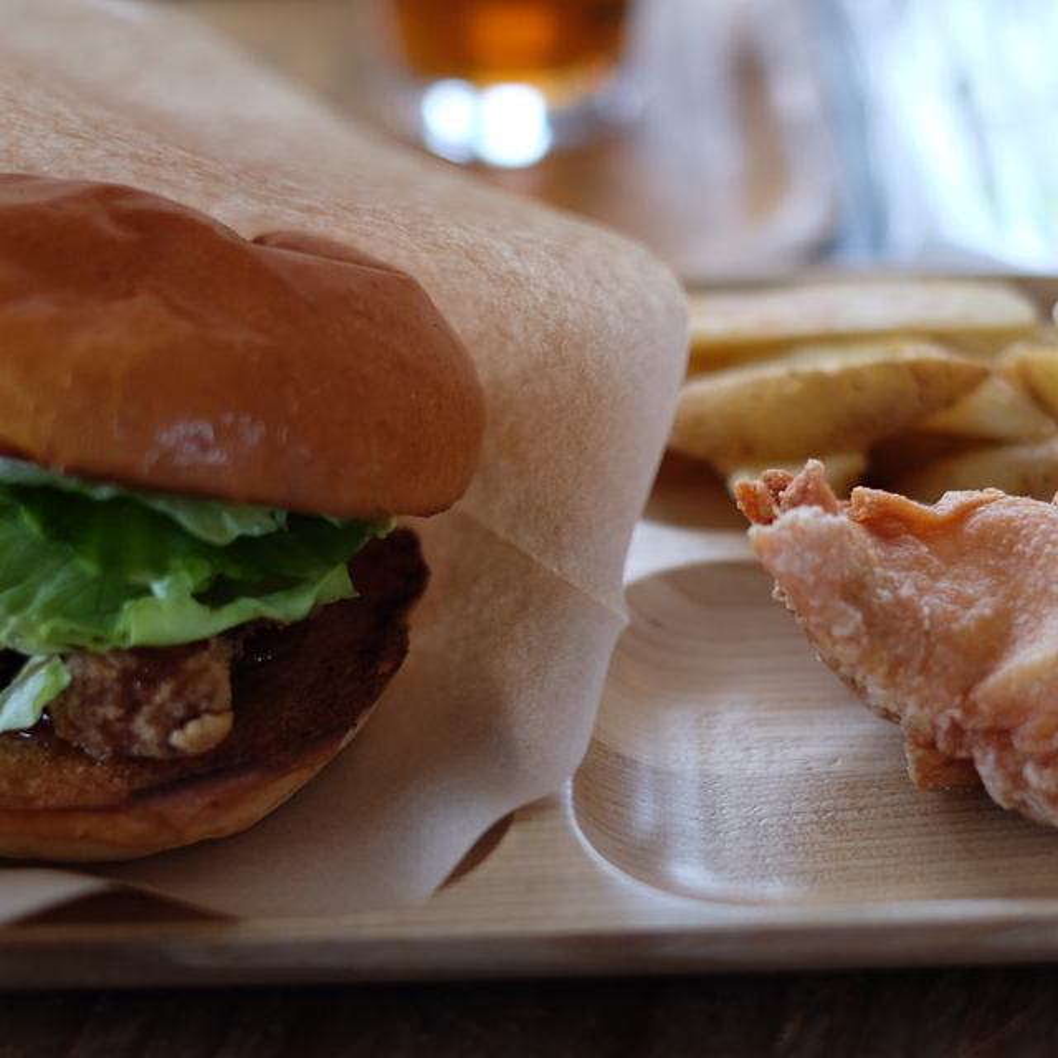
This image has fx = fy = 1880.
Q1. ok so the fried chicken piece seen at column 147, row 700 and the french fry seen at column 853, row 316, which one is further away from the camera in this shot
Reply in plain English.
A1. Looking at the fried chicken piece seen at column 147, row 700 and the french fry seen at column 853, row 316, the one further back is the french fry.

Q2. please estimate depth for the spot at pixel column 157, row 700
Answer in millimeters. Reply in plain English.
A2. The estimated depth of the spot at pixel column 157, row 700 from the camera is 310 mm.

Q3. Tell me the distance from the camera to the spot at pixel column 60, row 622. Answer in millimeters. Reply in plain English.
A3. The spot at pixel column 60, row 622 lies at roughly 305 mm from the camera.

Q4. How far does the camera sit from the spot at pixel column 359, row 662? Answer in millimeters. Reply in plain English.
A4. Measured from the camera, the spot at pixel column 359, row 662 is 340 mm away.

